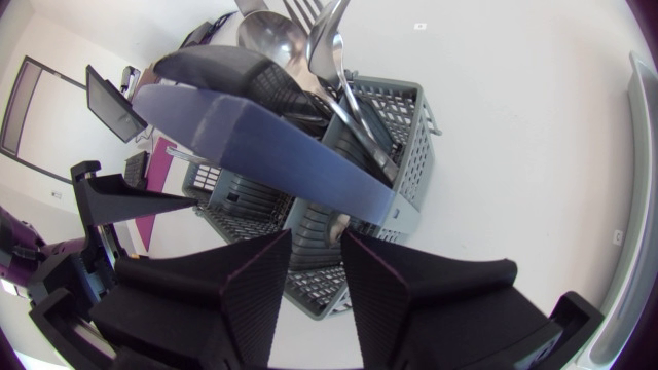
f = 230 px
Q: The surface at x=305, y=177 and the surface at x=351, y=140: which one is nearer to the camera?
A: The surface at x=305, y=177
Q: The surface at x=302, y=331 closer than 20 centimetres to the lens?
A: Nope
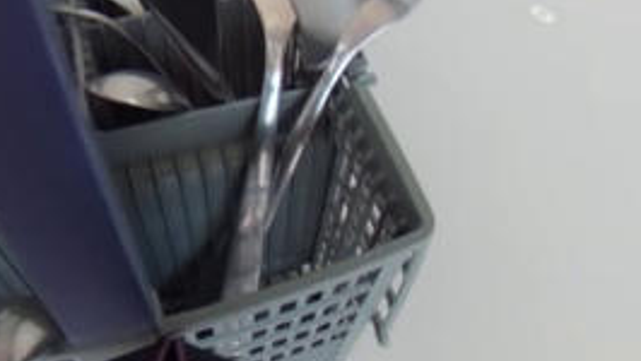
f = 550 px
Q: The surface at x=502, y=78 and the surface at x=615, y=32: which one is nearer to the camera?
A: The surface at x=502, y=78
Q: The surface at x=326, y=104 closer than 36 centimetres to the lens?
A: Yep
